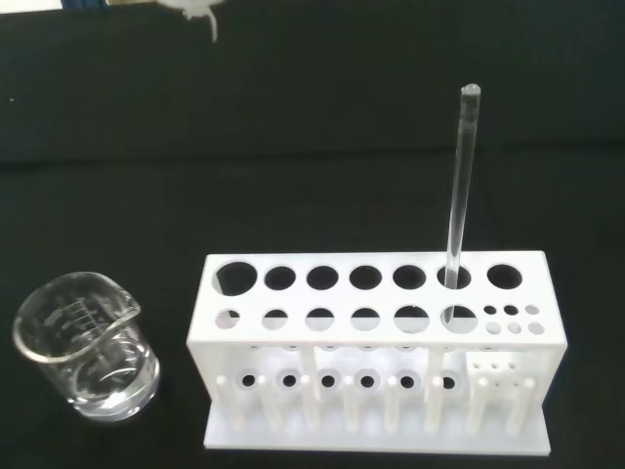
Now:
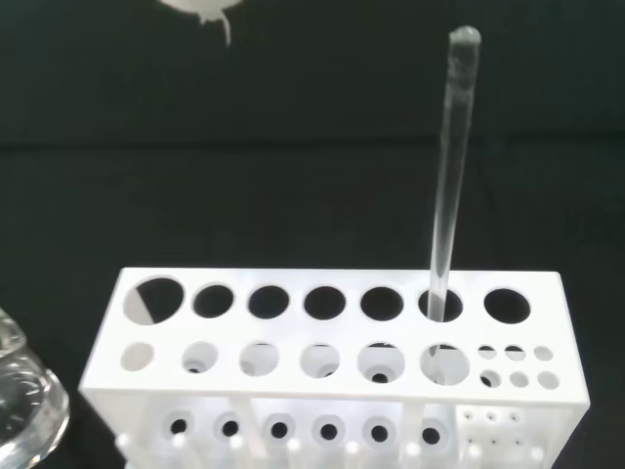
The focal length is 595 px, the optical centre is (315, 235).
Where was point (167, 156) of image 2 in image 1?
[218, 167]
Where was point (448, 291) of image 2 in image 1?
[460, 267]
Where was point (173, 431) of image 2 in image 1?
[244, 384]
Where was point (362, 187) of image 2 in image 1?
[384, 190]
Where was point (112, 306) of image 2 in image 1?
[203, 283]
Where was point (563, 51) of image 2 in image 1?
[551, 71]
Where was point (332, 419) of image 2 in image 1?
[369, 372]
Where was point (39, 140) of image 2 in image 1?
[107, 155]
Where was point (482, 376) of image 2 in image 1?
[487, 327]
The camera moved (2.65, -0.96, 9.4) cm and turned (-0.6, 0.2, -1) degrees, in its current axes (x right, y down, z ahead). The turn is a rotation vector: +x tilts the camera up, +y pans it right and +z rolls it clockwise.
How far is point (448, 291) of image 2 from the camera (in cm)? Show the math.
Same point in image 1: (460, 267)
Lens distortion: small
With the camera's turn undone = (460, 267) rotated by (0.6, -0.2, 1) degrees = (457, 263)
Parallax in y = 263 - 291 = -28 px
Pixels from centre = 263 - 235 = 28 px
Depth = (focal length · move down - pixels from centre · move ahead) / parallax = (595 · (-0.96) - 28 · 9.4) / (-28) = (-571.2 - 263.2) / (-28) = -834.4 / (-28) = 29.8 cm
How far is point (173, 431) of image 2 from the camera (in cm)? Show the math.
Same point in image 1: (244, 384)
Lens distortion: small
With the camera's turn undone = (244, 384) rotated by (0.6, -0.2, 1) degrees = (240, 376)
Parallax in x = 240 - 173 = 67 px
Pixels from centre = 240 - 315 = -75 px
Depth = (focal length · move right - pixels from centre · move ahead) / parallax = (595 · 2.65 - (-75) · 9.4) / 67 = (1576.75 - (-705)) / 67 = 2281.75 / 67 = 34.1 cm
